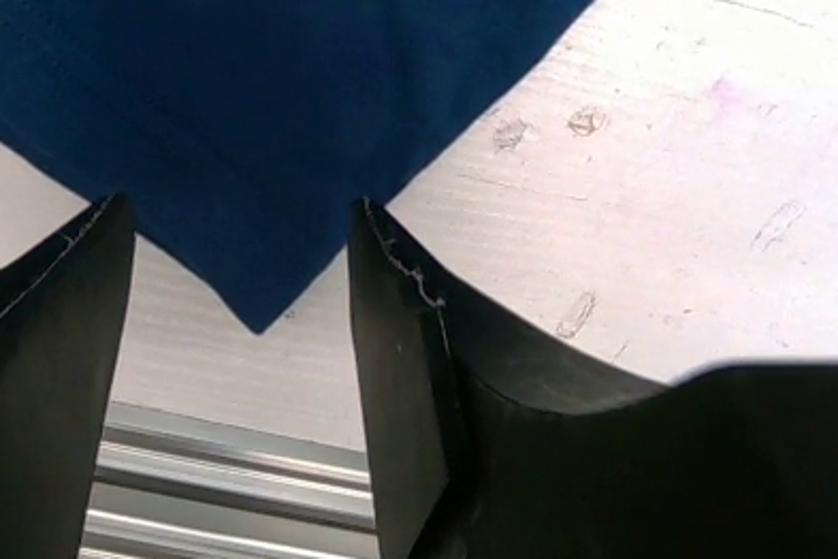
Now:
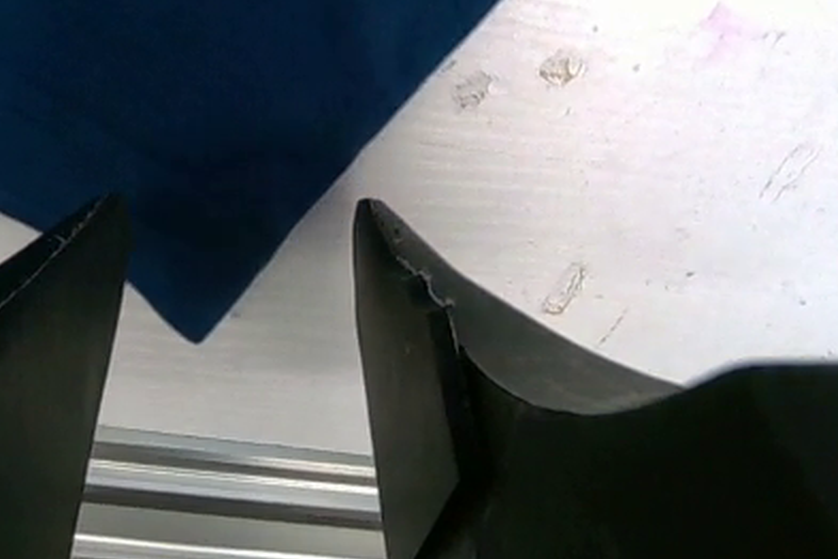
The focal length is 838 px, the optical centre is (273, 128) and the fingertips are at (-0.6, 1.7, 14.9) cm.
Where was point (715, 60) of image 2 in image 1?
[717, 125]
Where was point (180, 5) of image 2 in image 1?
[276, 45]
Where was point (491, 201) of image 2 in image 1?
[518, 232]
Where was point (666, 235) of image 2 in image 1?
[667, 274]
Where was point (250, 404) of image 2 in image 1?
[293, 401]
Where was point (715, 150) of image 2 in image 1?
[713, 202]
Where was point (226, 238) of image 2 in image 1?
[291, 244]
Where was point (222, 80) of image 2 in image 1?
[302, 108]
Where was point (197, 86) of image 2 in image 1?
[280, 112]
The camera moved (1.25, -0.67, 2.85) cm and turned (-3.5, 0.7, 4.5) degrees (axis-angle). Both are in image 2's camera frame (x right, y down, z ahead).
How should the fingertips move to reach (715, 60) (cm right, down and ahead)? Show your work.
Same point in image 1: (717, 125)
Lens distortion: small
With the camera's turn undone = (717, 125) rotated by (3.5, -0.7, -4.5) degrees = (702, 40)
Disparity in y = 40 - 60 = -20 px
Pixels from centre = 40 - 128 = -88 px
Depth = (focal length · move down - pixels from centre · move ahead) / disparity = (838 · (-0.67) - (-88) · 2.85) / (-20) = (-561.46 - (-250.8)) / (-20) = -310.66 / (-20) = 15.5 cm
Right of the camera = (x - centre x) · depth / focal length = (715 - 273) · 15.5 / 838 = 8.2 cm
Down from the camera = (y - centre y) · depth / focal length = (60 - 128) · 15.5 / 838 = -1.3 cm
Offset = (right, down, depth) - fingertips = (8.2, -1.3, 15.5) - (-0.6, 1.7, 14.9) = (8.8, -3.0, 0.6) cm
Between the fingers? no
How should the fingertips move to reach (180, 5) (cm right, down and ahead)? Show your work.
Same point in image 1: (276, 45)
Lens distortion: small
With the camera's turn undone = (276, 45) rotated by (3.5, -0.7, -4.5) degrees = (257, -7)
Disparity in x = 257 - 180 = 77 px
Pixels from centre = 257 - 273 = -16 px
Depth = (focal length · move right - pixels from centre · move ahead) / disparity = (838 · 1.25 - (-16) · 2.85) / 77 = (1047.5 - (-45.6)) / 77 = 1093.1 / 77 = 14.2 cm
Right of the camera = (x - centre x) · depth / focal length = (180 - 273) · 14.2 / 838 = -1.6 cm
Down from the camera = (y - centre y) · depth / focal length = (5 - 128) · 14.2 / 838 = -2.1 cm
Offset = (right, down, depth) - fingertips = (-1.6, -2.1, 14.2) - (-0.6, 1.7, 14.9) = (-1.0, -3.8, -0.7) cm
Between the fingers? no
